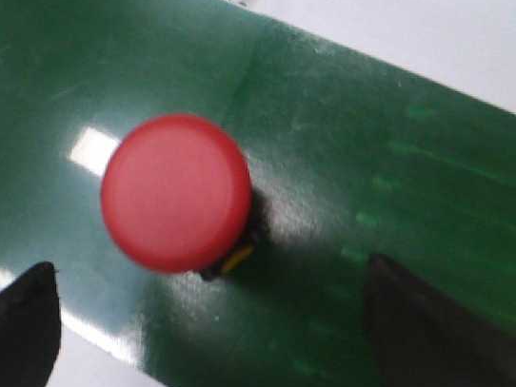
<question>Could you tell me the width of the red button? A rough figure will do. Tell me briefly.</question>
<answer>That'd be about 4cm.</answer>
<question>what depth is the red button at
A rough figure will do. Tell me briefly.</question>
<answer>Around 12cm.</answer>
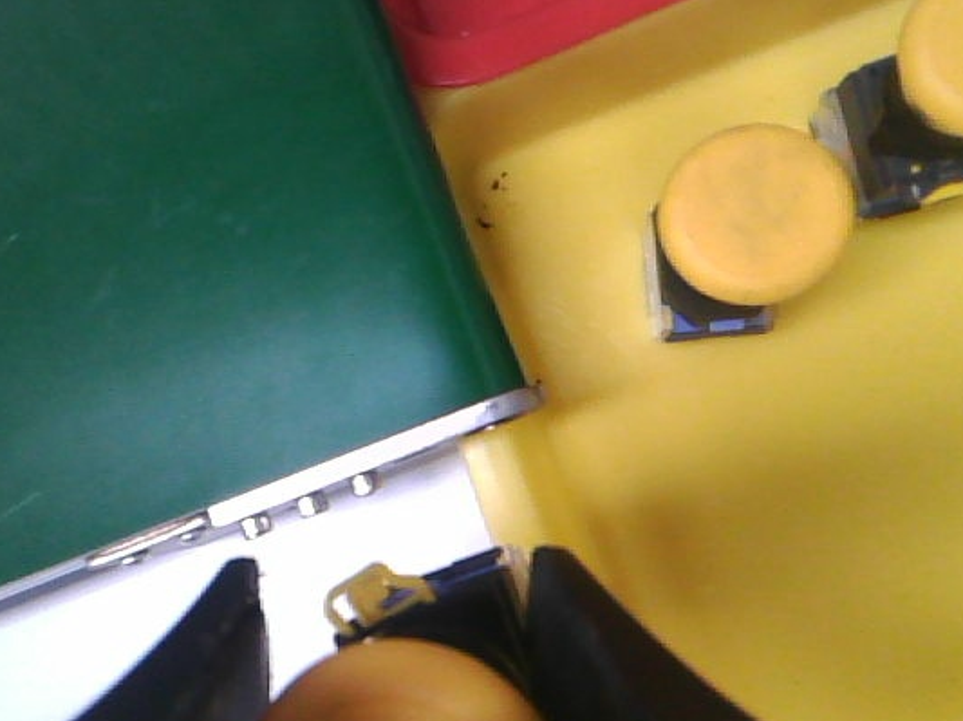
<question>Could you tell me the width of the yellow button at (x=756, y=206)? A rough figure will do. Tell me briefly.</question>
<answer>That'd be about 4cm.</answer>
<question>what depth is the yellow button at (x=756, y=206) at
A rough figure will do. Tell me briefly.</question>
<answer>Around 19cm.</answer>
